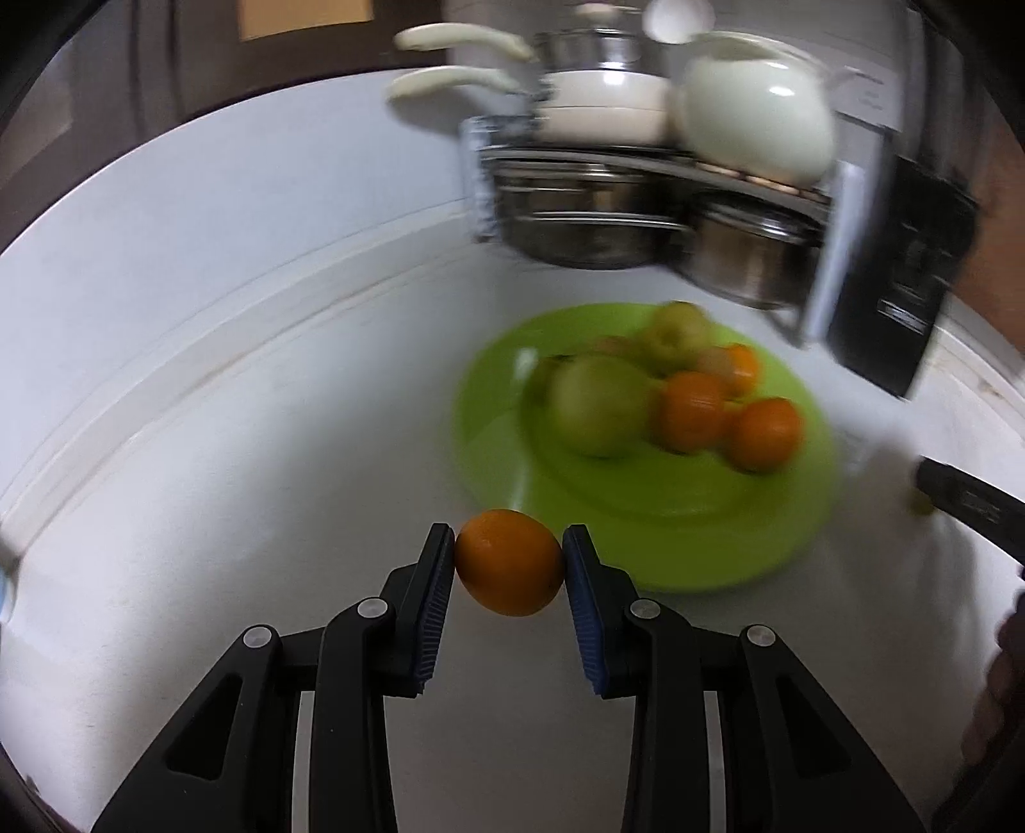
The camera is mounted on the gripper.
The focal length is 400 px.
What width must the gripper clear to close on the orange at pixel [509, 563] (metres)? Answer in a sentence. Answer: The real width of the orange at pixel [509, 563] is roughly 0.03 metres.
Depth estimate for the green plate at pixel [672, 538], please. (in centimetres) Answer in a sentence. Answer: The distance from the camera to the green plate at pixel [672, 538] is 15 centimetres.
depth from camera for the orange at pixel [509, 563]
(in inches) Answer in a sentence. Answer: The estimated depth of the orange at pixel [509, 563] from the camera is 4 inches.
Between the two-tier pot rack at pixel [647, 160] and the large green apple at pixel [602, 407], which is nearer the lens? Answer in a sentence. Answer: When the large green apple at pixel [602, 407] and the two-tier pot rack at pixel [647, 160] are compared by distance to the camera, the closer is the large green apple.
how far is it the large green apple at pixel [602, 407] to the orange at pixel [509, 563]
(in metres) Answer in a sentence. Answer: The straight-line distance between the large green apple at pixel [602, 407] and the orange at pixel [509, 563] is 0.09 metres.
